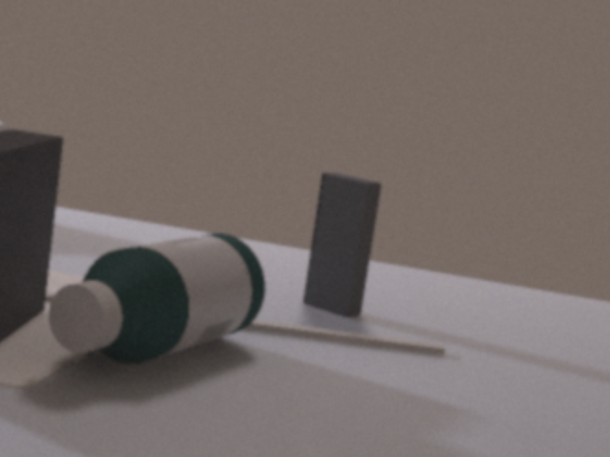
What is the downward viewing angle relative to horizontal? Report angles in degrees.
9°.
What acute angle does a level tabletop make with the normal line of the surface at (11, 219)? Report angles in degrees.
0°.
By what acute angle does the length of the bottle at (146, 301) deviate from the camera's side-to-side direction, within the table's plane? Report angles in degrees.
64°.
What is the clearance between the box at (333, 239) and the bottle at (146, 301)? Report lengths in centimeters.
11 centimetres.
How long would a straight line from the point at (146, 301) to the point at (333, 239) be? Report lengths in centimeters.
21 centimetres.
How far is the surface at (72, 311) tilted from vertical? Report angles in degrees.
0°.
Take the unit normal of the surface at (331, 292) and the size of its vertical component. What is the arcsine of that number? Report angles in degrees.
0°.
